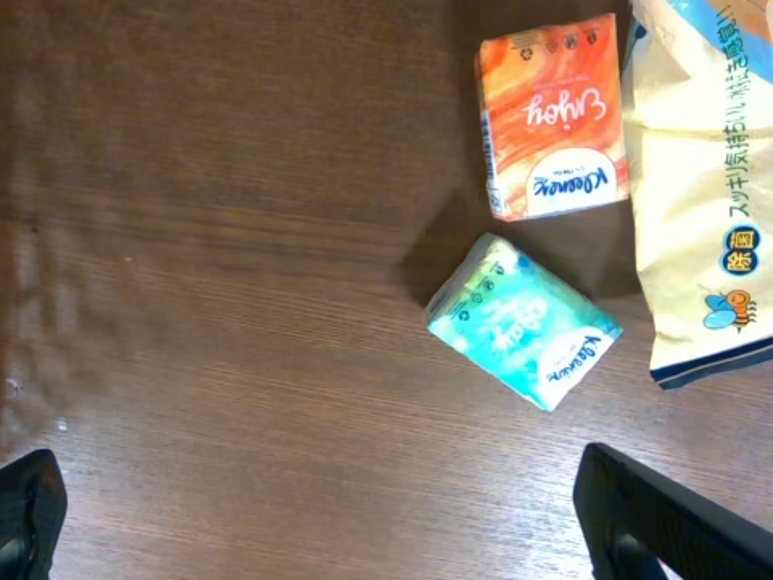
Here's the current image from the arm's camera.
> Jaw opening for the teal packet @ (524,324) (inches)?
roughly 2.1in
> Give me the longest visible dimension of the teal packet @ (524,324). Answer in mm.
About 76mm.
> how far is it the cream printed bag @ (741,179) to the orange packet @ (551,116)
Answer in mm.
Looks like 82mm.
